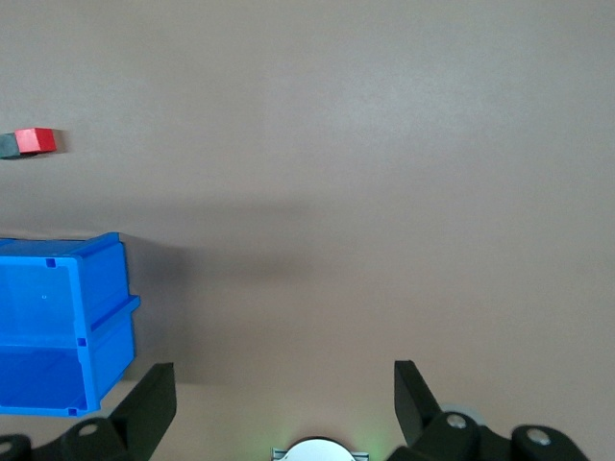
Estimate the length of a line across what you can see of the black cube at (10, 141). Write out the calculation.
Real span ≈ 4.1 cm
Edges: (10, 133), (10, 158)
Span in pixels = 158 − 133 = 25 px
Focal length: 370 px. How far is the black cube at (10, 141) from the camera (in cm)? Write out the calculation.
Depth = focal length × real span / span in pixels = 370 × 4.1 / 25 = 60.7 cm
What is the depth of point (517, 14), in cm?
52.3
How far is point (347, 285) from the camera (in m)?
0.64
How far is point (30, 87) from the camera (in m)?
0.59
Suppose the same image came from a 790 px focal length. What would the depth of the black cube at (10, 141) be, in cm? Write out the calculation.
Depth = focal length × real span / span in pixels = 790 × 4.1 / 25 = 129.6 cm
